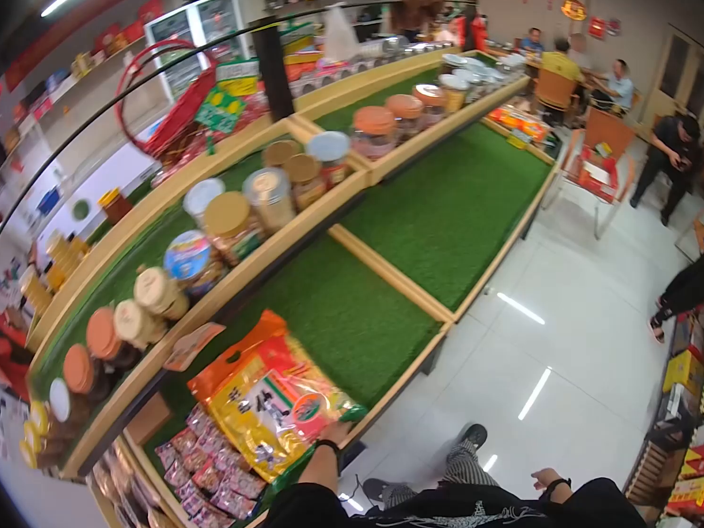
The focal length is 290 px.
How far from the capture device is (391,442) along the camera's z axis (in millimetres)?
1230

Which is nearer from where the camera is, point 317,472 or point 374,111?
point 317,472

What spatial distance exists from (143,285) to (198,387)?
0.545 metres

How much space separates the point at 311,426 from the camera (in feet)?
2.349

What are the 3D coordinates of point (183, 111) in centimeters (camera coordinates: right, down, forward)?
(-53.0, -45.5, 68.7)

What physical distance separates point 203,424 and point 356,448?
0.536 metres

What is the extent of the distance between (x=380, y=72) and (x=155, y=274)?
3.233ft

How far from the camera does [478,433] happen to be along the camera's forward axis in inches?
42.50

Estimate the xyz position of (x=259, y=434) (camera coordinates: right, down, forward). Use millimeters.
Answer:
(-278, 484, 698)

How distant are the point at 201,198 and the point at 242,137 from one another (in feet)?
1.037

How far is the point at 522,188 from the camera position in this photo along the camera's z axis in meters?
1.224

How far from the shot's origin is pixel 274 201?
51.5 cm

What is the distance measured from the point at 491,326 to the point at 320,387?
3.843ft

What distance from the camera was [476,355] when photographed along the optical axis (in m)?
1.460

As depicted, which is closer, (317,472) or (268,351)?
(317,472)

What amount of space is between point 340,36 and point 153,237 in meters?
0.749

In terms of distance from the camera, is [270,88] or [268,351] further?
[268,351]

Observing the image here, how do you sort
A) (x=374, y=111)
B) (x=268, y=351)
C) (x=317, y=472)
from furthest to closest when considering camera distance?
(x=268, y=351) > (x=374, y=111) > (x=317, y=472)

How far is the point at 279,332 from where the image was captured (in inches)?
34.35

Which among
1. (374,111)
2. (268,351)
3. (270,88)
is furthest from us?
(268,351)

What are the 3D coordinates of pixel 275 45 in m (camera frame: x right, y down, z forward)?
(-0.224, -0.575, 0.594)

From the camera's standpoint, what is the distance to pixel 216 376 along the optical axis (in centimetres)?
79.5

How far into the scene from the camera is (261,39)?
57.9 centimetres
